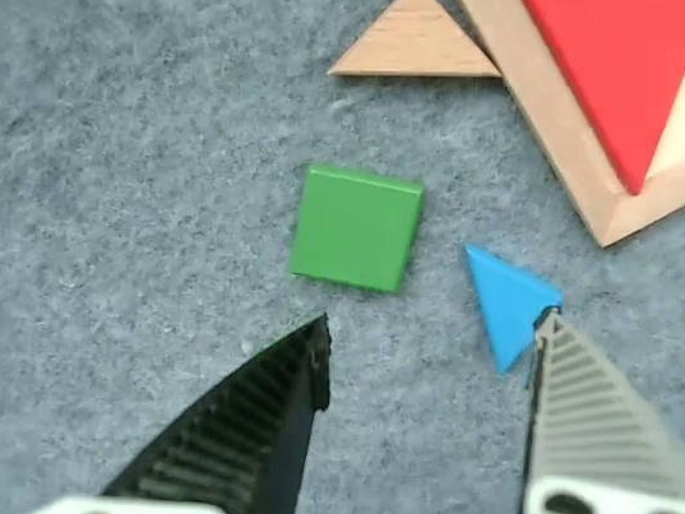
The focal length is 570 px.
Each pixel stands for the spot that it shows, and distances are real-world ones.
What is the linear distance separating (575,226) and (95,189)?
0.153 meters

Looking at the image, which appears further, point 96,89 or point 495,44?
point 96,89

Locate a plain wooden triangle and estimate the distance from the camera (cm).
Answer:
(417, 41), 15.4 cm

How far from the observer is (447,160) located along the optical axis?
175mm

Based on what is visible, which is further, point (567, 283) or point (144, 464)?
point (567, 283)

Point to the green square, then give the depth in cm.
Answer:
(356, 228), 17.3 cm

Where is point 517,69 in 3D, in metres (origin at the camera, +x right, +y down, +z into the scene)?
(0.047, -0.051, 0.155)

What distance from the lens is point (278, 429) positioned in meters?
0.095

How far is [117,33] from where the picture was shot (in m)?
0.169

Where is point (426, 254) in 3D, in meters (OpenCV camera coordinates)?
(0.027, -0.001, 0.187)

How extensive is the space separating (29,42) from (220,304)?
0.320 feet

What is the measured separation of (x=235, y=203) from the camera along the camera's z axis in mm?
185

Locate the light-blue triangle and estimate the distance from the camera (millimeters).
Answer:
[507,302], 181 millimeters

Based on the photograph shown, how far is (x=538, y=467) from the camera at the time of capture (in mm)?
80

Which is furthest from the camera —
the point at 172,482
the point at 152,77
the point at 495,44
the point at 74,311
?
the point at 74,311

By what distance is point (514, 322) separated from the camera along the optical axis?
0.599ft

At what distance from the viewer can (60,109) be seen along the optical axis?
179 mm

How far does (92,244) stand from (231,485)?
0.135 metres

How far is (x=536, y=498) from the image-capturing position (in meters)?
0.074

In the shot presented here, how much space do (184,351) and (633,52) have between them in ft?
0.555
